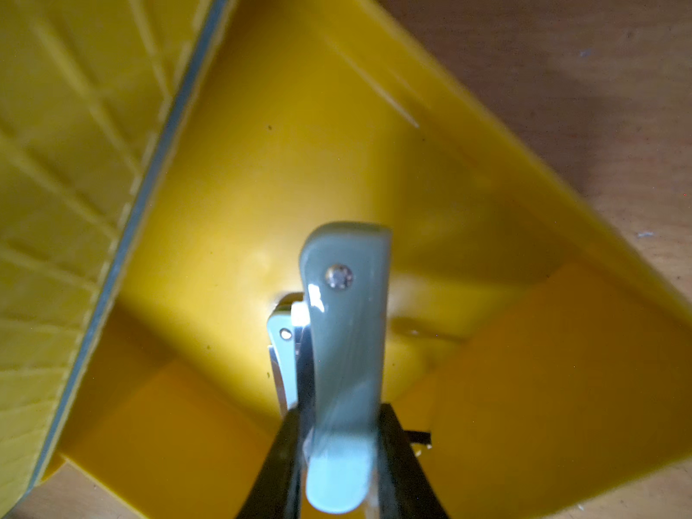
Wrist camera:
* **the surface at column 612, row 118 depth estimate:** 10.2 cm
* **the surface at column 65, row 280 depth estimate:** 5.2 cm
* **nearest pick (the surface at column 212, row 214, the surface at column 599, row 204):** the surface at column 599, row 204
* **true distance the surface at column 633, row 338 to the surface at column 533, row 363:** 2.7 cm
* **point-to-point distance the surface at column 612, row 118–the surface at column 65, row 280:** 15.7 cm
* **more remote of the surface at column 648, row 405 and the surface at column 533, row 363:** the surface at column 533, row 363
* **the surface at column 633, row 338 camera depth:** 8.0 cm
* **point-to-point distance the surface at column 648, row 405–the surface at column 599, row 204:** 6.8 cm
